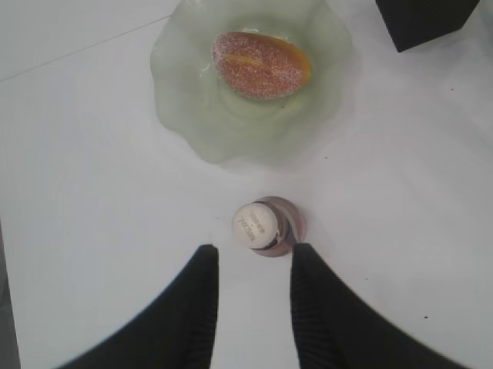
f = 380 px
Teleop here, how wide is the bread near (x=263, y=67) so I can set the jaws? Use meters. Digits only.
0.065

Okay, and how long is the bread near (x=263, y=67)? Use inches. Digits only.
4.3

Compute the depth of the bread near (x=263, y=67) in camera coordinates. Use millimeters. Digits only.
391

